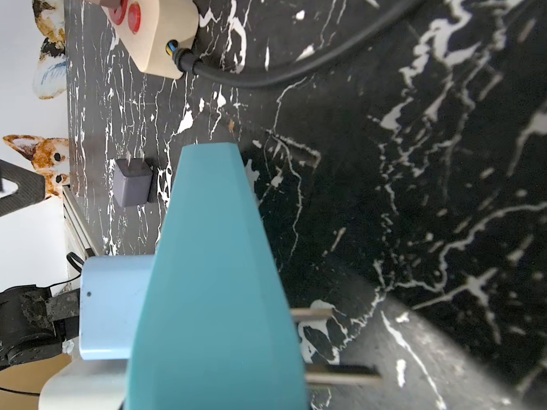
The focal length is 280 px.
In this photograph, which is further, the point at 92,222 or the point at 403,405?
the point at 92,222

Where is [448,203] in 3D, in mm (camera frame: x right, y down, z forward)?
(55, -1, 102)

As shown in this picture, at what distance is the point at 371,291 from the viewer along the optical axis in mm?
122

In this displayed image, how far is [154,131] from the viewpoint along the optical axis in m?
0.222

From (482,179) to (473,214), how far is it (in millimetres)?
10

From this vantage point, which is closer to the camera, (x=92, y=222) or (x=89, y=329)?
(x=89, y=329)

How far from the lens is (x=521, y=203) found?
0.302 feet

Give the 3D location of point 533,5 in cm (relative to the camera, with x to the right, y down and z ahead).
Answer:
(6.5, -4.8, 8.5)

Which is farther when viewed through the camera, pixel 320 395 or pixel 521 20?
pixel 320 395

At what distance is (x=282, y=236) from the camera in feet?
0.484

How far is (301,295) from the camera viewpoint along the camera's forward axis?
0.145m

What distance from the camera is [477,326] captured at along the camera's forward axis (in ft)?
0.335

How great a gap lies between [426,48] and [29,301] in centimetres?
45.4

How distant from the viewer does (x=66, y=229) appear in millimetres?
543

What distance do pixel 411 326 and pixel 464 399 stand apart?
0.024m

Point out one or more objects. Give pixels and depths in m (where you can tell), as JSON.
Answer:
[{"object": "beige power strip", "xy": [151, 15], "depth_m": 0.151}, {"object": "light-blue plug", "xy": [114, 309]}]

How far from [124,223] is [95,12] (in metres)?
0.228

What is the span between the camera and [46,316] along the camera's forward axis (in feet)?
1.026
